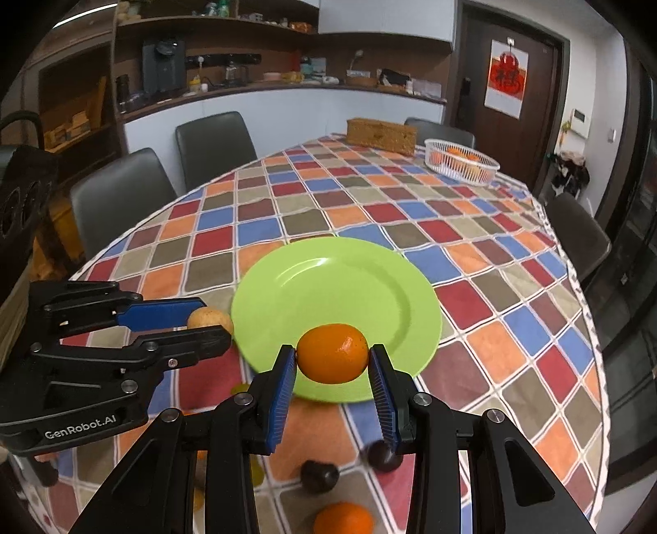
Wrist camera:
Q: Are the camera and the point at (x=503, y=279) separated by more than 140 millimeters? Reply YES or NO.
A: YES.
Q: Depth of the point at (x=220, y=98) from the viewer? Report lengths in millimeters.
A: The camera is 864 millimeters from the point at (x=220, y=98).
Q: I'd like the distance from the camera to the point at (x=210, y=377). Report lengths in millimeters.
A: Estimated at 205 millimeters.
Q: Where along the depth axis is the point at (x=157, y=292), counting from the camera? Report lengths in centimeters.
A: It's 27.7 centimeters away.
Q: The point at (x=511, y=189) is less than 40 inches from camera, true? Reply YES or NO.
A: YES.
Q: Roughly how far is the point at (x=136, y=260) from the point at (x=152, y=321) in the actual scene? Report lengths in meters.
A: Around 0.297 meters.
